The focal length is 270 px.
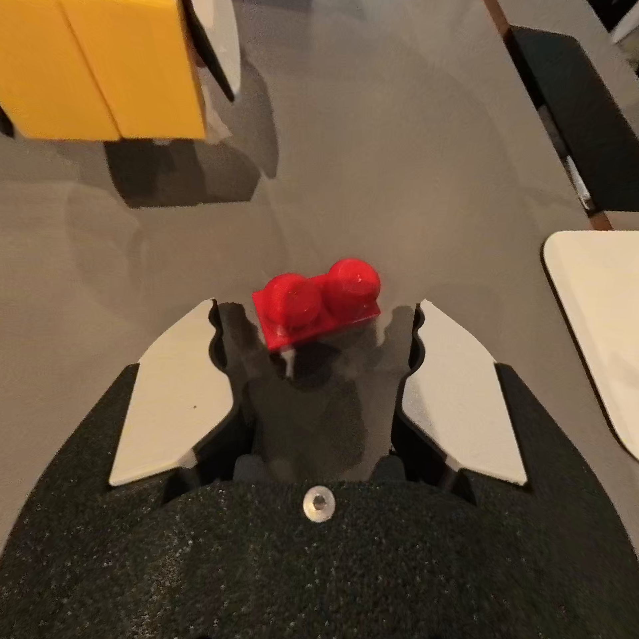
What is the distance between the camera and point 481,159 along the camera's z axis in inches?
8.96

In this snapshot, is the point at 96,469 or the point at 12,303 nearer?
the point at 96,469

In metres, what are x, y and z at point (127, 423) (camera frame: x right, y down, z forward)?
(-0.048, 0.026, 0.067)

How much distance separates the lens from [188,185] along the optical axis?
0.17 metres

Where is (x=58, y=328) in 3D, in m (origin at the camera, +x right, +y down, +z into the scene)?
(-0.131, 0.004, 0.135)

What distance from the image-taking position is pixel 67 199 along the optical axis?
0.16m

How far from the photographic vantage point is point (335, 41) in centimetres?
24.5

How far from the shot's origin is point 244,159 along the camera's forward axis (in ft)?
0.61

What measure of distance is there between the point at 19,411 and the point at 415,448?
169 millimetres

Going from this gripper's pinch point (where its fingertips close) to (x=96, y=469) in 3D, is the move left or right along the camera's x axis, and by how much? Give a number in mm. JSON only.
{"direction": "left", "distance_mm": 47}

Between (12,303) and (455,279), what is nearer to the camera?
(12,303)

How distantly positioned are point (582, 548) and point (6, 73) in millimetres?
189

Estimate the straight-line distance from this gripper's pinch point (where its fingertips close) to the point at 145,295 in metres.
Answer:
0.10

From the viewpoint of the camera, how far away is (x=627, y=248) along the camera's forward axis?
0.711ft

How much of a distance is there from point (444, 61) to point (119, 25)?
306 millimetres

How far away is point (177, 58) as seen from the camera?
9.1 cm

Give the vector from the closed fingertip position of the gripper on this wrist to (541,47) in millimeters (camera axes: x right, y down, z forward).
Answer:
(252, -297, 160)

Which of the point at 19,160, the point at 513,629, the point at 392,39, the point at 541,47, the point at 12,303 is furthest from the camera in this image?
the point at 541,47

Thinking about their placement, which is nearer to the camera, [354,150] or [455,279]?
[455,279]

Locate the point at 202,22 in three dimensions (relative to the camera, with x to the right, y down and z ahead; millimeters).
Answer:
(-43, -110, 100)

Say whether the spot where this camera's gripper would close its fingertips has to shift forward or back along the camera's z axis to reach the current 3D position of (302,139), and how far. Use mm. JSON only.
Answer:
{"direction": "forward", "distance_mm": 59}

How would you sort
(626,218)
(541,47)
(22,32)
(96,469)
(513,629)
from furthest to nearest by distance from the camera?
(541,47) > (626,218) > (22,32) > (96,469) > (513,629)

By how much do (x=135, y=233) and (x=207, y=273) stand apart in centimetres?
4.8

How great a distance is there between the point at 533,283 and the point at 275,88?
0.25 metres

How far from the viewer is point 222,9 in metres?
0.10

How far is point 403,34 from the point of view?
26.6 centimetres

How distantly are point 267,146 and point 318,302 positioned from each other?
0.14 meters
